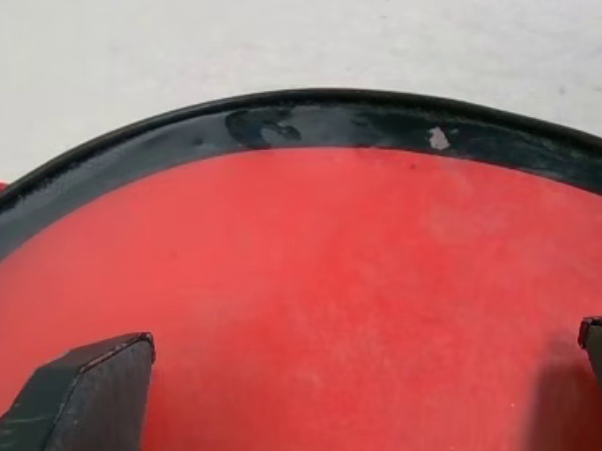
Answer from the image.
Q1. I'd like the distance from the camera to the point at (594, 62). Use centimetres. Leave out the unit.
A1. 20.0

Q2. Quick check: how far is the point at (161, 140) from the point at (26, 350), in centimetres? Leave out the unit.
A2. 6.0

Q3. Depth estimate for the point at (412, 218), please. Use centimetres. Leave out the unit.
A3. 13.2

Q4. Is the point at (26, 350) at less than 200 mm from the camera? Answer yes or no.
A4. Yes.

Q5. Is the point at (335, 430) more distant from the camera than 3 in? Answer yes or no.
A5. Yes.

